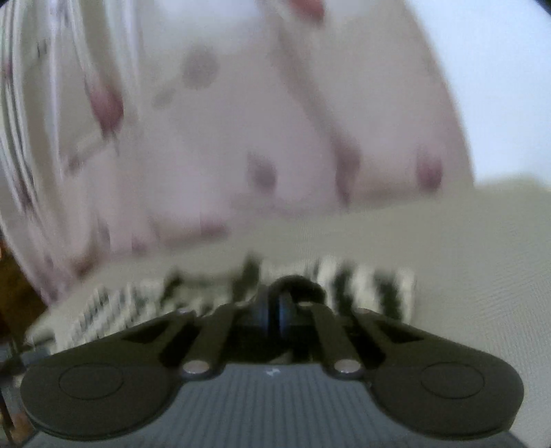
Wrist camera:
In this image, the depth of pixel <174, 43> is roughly 0.358 metres.
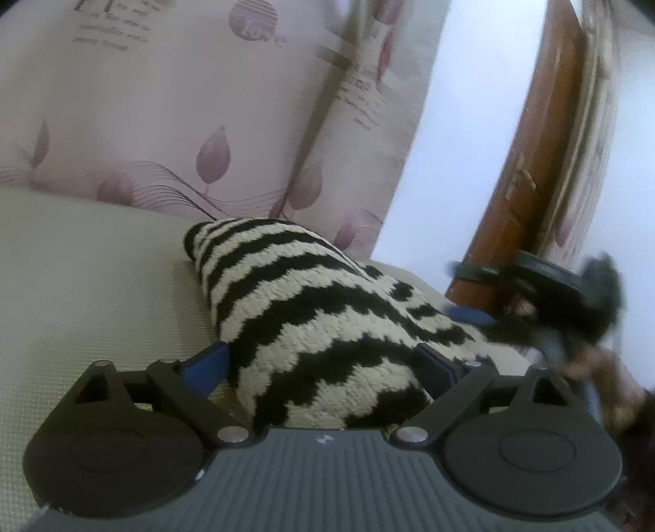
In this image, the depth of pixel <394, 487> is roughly 0.045 metres.
